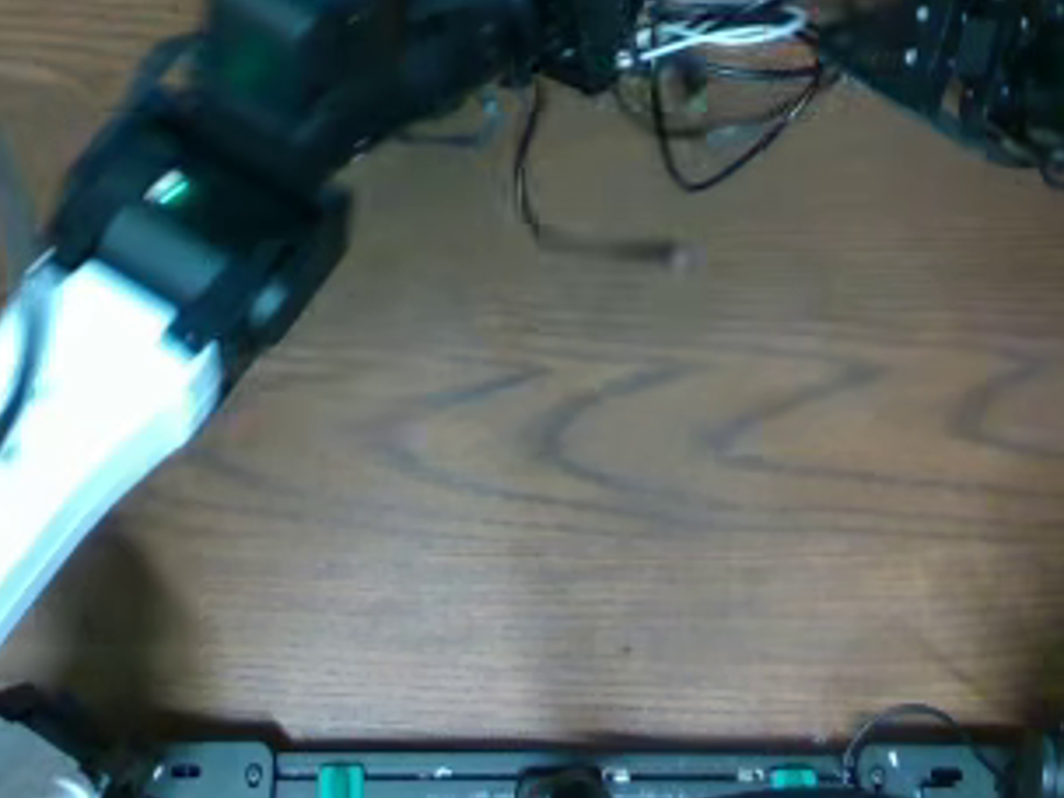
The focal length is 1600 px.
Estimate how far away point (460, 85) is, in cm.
56.2
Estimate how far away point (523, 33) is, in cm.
56.7
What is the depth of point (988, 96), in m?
0.697
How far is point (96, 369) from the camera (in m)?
0.471
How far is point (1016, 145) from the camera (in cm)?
72.9
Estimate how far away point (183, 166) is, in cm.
51.1
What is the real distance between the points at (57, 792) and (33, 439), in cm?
26.6
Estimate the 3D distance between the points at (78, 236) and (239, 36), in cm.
8.2
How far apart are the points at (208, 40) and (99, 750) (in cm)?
38.0
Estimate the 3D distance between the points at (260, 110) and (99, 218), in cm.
6.0
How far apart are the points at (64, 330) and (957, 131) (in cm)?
49.0
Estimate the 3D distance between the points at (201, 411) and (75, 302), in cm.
5.5
